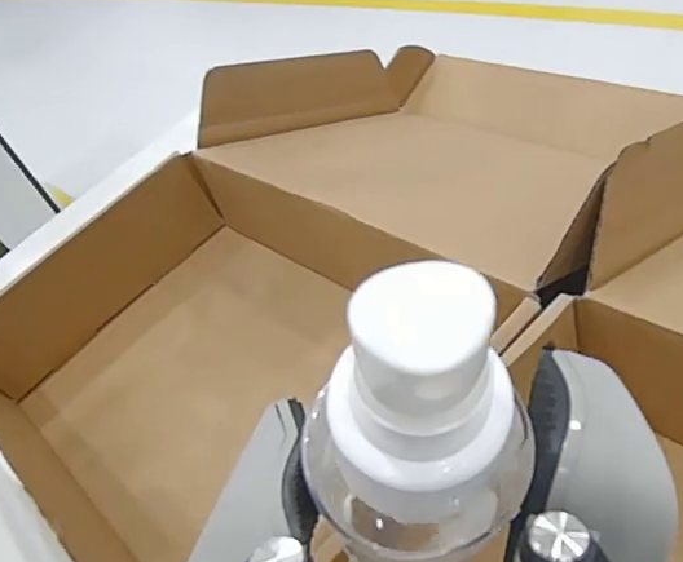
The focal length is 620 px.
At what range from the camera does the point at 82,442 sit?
0.41m

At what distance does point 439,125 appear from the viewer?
1.755 ft

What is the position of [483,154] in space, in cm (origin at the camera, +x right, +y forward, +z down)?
(9.7, 45.4, -9.0)

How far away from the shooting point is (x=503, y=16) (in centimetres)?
218.5

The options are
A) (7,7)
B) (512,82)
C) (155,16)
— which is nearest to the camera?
(512,82)

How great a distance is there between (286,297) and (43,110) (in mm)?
2990

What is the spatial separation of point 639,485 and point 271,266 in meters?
0.39

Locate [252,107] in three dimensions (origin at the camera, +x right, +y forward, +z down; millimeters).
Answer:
(-67, 504, -126)

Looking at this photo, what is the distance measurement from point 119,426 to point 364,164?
0.759 feet

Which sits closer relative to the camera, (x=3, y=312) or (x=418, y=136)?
(x=3, y=312)

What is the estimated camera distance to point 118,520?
35.1 centimetres

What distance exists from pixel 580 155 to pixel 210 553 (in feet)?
1.41

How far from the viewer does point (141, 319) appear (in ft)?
1.56

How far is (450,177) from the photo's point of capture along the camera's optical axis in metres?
0.40

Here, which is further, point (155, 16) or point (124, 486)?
point (155, 16)

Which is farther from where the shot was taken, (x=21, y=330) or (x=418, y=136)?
(x=418, y=136)

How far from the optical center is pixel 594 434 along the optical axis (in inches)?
3.69

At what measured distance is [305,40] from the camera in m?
2.59

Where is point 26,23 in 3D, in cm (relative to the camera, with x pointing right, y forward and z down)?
(-191.8, 434.9, -154.6)

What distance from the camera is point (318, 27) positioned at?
265.1 centimetres

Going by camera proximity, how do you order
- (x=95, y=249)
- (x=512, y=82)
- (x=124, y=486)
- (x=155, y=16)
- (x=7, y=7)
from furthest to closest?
(x=7, y=7), (x=155, y=16), (x=512, y=82), (x=95, y=249), (x=124, y=486)

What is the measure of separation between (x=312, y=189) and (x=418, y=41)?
2016 millimetres

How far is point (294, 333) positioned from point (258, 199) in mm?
95
